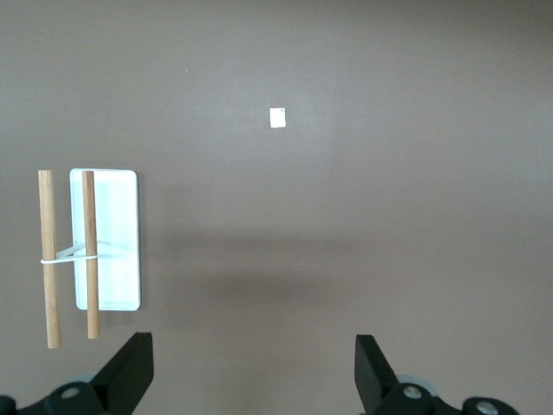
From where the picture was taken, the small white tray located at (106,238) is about fifty-seven centimetres away.
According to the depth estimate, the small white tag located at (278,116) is fifty-six centimetres from the camera.
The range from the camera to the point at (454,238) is fifty-nine centimetres.
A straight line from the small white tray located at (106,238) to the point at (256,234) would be twenty-five centimetres long.
